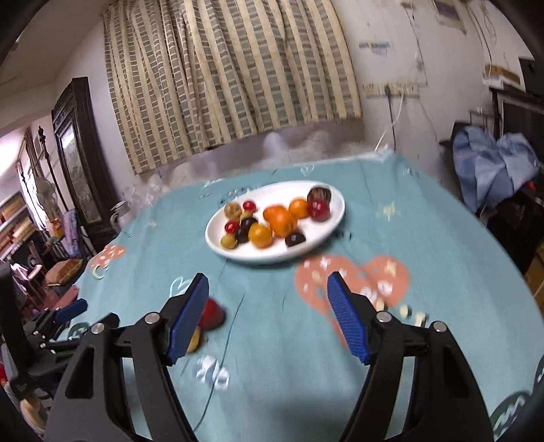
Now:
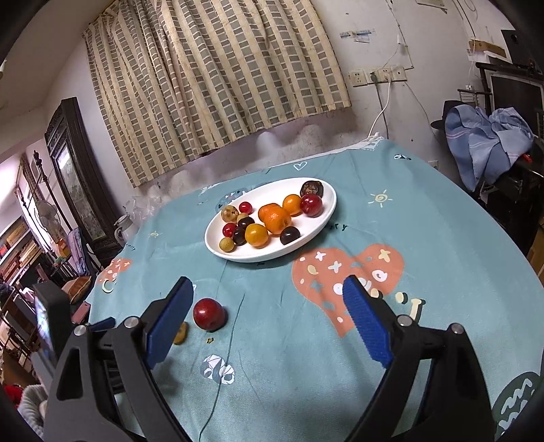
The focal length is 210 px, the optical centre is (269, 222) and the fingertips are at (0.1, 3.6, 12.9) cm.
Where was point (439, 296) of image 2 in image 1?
[442, 311]
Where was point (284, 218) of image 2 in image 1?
[290, 221]
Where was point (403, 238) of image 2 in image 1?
[409, 252]
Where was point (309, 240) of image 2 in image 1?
[315, 246]
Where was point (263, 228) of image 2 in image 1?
[267, 229]
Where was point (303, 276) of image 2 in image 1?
[307, 282]
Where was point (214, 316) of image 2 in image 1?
[211, 315]
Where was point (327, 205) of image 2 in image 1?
[334, 212]
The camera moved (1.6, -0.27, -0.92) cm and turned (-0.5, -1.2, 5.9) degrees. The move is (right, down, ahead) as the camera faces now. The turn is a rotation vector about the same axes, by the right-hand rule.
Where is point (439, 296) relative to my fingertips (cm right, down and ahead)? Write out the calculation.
Match in image 1: (442, 311)
Lens distortion: too large to triangulate
Depth by eye ≈ 15.1 cm
Right of the camera ≈ 17.4 cm
Down from the camera ≈ 7.6 cm
From the fingertips = (right, down, depth) − fingertips = (17.4, 7.6, 15.1) − (0.1, 3.6, 12.9) = (17.3, 4.0, 2.2) cm
Would closing now pinch that exact spot? no
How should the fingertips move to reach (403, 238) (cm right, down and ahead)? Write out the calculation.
Match in image 1: (409, 252)
Lens distortion: too large to triangulate
Depth by eye ≈ 23.6 cm
Right of the camera ≈ 17.7 cm
Down from the camera ≈ 2.2 cm
From the fingertips = (right, down, depth) − fingertips = (17.7, 2.2, 23.6) − (0.1, 3.6, 12.9) = (17.6, -1.4, 10.7) cm
Would closing now pinch that exact spot? no
